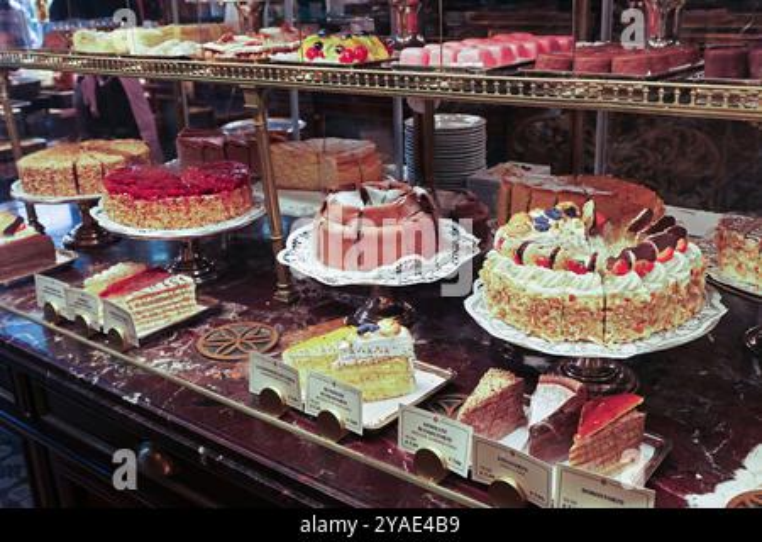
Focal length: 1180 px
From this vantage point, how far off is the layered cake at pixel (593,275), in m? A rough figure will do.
1.42 m.
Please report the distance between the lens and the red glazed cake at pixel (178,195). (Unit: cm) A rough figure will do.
185 cm.
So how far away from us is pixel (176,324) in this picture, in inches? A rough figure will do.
70 in.
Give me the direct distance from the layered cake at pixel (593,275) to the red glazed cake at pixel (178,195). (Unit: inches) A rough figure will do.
28 in.
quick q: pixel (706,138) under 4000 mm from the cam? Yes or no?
Yes.
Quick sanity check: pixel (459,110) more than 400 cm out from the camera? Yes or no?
No.
